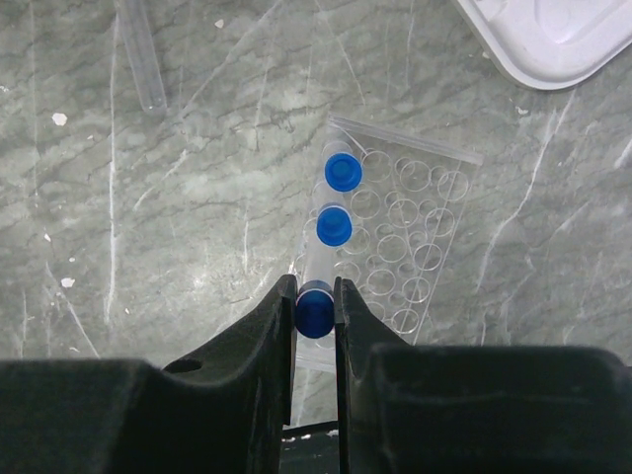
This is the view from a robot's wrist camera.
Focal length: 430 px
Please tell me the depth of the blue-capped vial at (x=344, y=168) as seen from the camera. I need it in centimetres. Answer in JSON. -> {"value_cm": 14.8}
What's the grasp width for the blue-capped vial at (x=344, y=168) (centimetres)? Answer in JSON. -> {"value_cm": 1.4}
